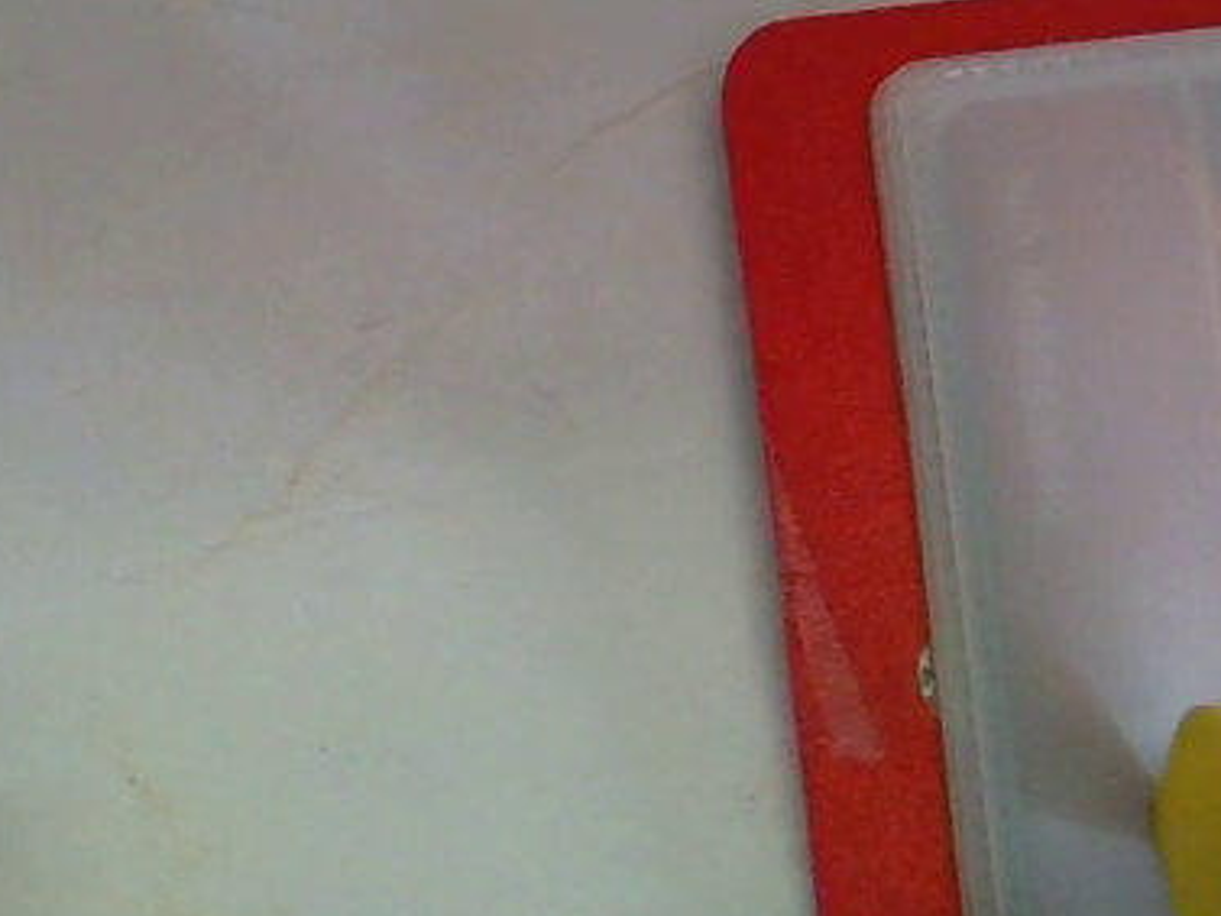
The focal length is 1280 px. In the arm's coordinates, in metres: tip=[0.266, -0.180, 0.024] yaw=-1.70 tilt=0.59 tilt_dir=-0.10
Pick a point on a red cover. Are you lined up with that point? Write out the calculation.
Red cover: at (801, 82)
Where the gripper would land: (521, 749)
Offset right in the image ≈ 0.025 m
Offset up in the image ≈ 0.055 m
Image right, in the arm's axes = (cos(yaw), sin(yaw)) = (cos(-1.70), sin(-1.70)) = (-0.129, -0.992)
Image up, in the arm's axes = (-sin(yaw), cos(yaw)) = (0.992, -0.129)
Move = offset right * image right + offset up * image up = 0.025 * (-0.129, -0.992) + 0.055 * (0.992, -0.129) = (0.051, -0.032) m
Goal = tip + move = (0.266, -0.180) + (0.051, -0.032) = (0.317, -0.212) m
Distance to move = sqrt(0.051^2 + (-0.032)^2) = 0.060 m
Lined up (within 0.02 m)? 0.060 >= 0.02, so no
